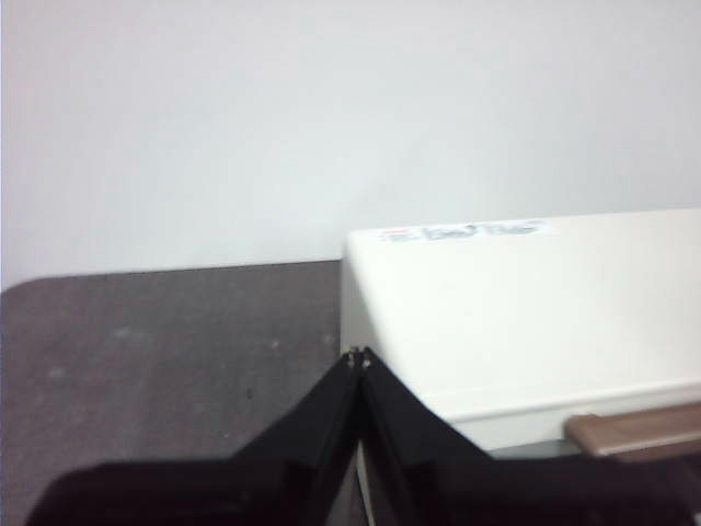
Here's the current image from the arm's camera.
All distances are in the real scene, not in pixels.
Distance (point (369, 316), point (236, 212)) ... 44.4 cm
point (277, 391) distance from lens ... 52.6 cm
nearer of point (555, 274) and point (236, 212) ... point (555, 274)
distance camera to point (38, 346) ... 57.9 cm
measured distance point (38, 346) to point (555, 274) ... 56.4 cm
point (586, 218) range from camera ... 44.8 cm
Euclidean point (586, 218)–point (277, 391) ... 34.8 cm
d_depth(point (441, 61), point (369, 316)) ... 33.0 cm
